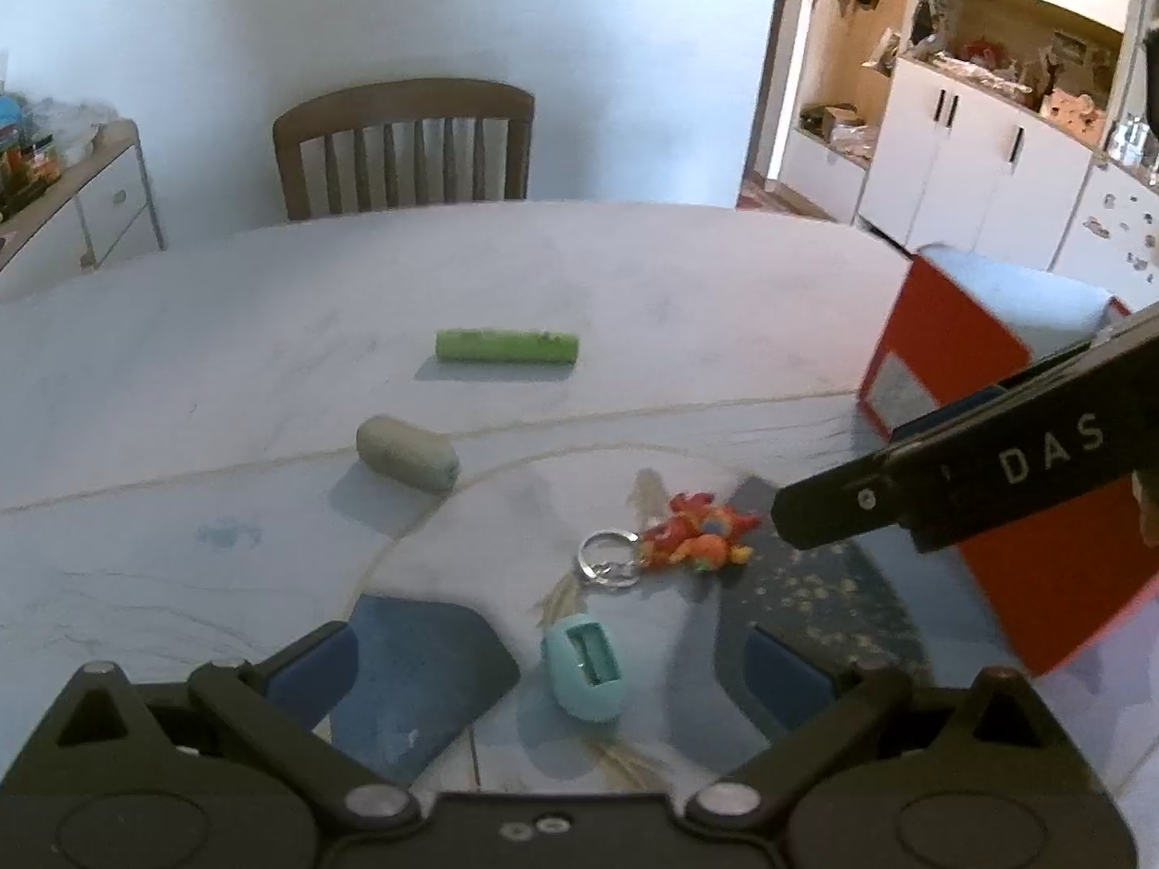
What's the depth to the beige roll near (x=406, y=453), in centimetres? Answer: The depth is 25.7 centimetres.
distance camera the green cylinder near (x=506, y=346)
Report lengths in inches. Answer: It's roughly 12.8 inches from the lens.
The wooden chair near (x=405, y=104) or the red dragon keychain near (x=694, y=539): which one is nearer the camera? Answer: The red dragon keychain is closer to the camera.
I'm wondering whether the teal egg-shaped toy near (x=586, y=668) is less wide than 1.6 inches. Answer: Yes.
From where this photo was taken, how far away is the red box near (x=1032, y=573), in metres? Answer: Its depth is about 0.213 metres.
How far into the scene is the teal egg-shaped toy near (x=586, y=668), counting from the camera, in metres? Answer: 0.197 metres from the camera.
